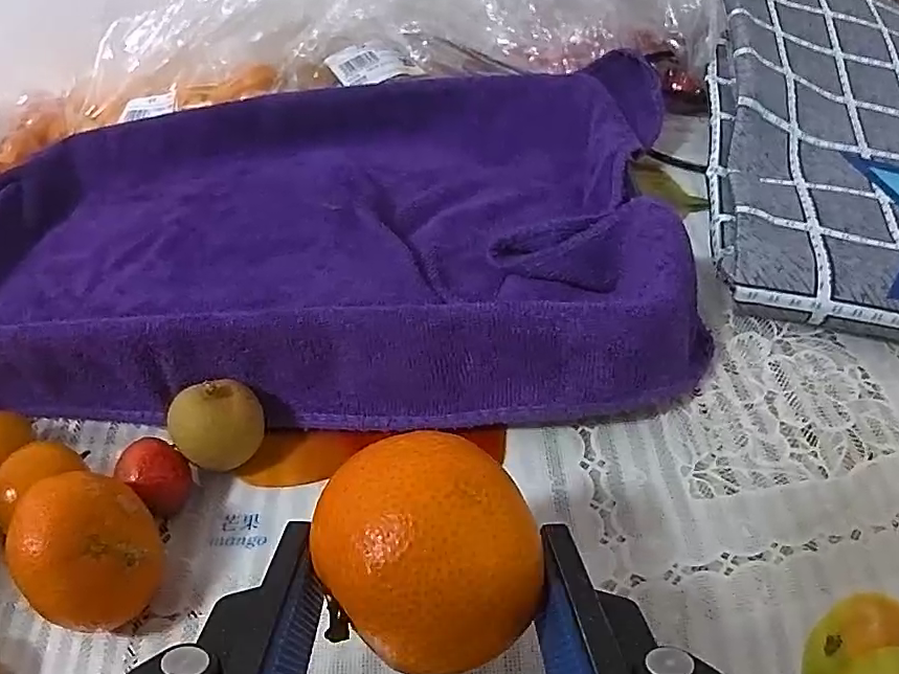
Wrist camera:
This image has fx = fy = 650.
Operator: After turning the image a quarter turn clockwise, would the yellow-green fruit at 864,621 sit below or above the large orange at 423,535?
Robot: below
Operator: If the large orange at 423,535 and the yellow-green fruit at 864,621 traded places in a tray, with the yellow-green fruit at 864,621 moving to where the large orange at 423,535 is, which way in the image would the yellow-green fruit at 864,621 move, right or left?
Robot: left
